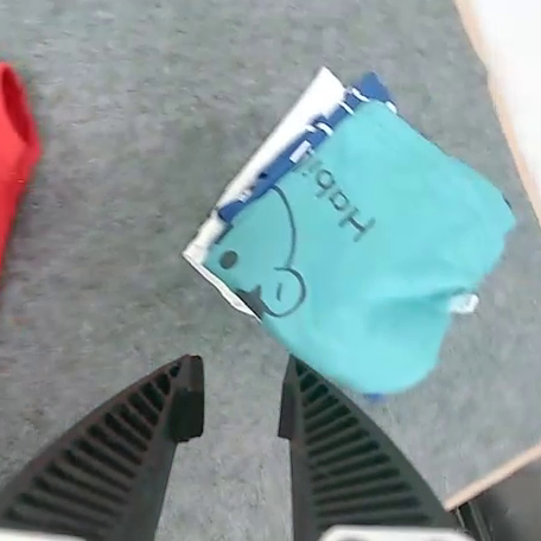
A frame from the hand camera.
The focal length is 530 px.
<question>Planning a pinch grasp on the folded teal shirt: how wide is it in cm? Return JSON.</question>
<answer>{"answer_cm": 16.7}</answer>
<question>Estimate the camera's range to the folded teal shirt. [cm] Return JSON.</question>
<answer>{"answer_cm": 31.6}</answer>
